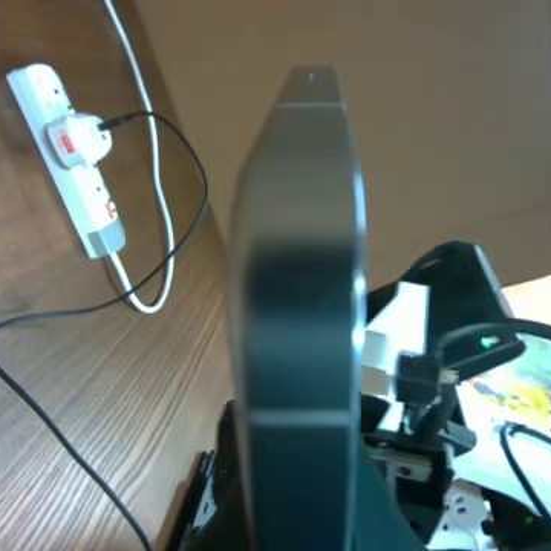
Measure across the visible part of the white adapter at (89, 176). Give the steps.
Real size ~ 20.3 cm
Edge pixels: (37, 64), (122, 246)
Apparent size = sqrt((122 - 37)**2 + (246 - 64)**2) = 201 px
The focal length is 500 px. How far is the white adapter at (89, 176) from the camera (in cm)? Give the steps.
Distance from the camera = focal length * real size / apparent size = 500 * 20.3 / 201 = 50.5 cm
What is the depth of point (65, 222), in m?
0.520
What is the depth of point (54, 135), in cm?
48.4
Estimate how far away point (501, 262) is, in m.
0.992
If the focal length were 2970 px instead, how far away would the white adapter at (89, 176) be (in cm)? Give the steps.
Distance from the camera = focal length * real size / apparent size = 2970 * 20.3 / 201 = 300.0 cm
